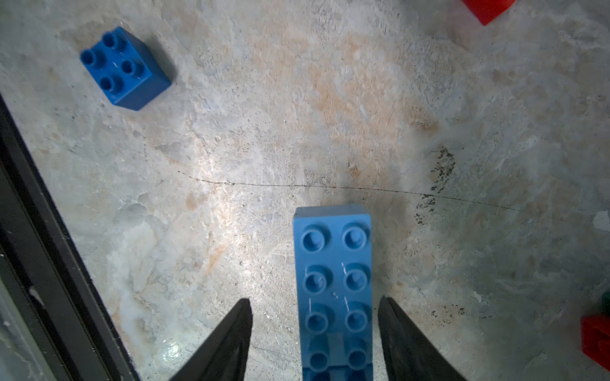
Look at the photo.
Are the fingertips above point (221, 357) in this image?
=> yes
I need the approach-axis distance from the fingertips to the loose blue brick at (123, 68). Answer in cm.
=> 7.9
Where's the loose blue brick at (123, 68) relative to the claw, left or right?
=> left
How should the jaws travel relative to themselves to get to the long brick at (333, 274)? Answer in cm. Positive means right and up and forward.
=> (0.9, 2.1, 0.0)
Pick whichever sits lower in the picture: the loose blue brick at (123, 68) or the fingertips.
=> the fingertips
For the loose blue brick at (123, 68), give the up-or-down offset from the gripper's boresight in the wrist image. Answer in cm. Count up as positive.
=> 9.1
